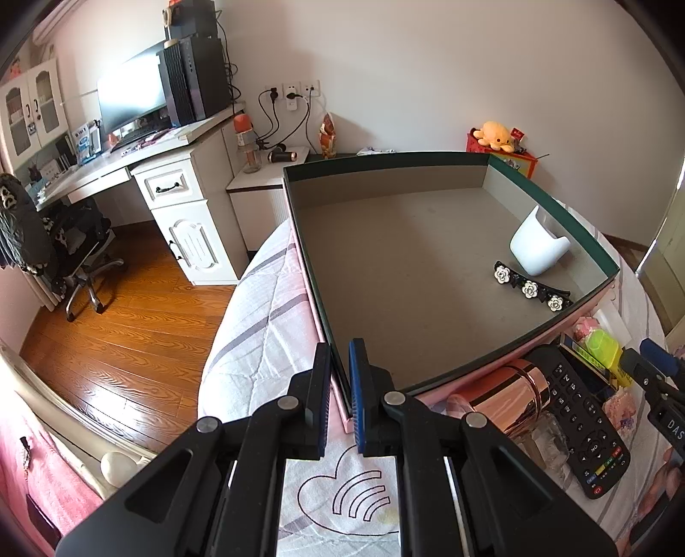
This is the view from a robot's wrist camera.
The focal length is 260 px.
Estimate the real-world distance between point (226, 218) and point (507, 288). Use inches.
41.1 in.
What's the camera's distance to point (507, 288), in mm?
201 mm.
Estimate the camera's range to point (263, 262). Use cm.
24.3 cm.
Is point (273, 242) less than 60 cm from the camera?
Yes.
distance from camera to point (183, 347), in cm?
96.9 cm.
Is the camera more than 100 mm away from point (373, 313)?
Yes.
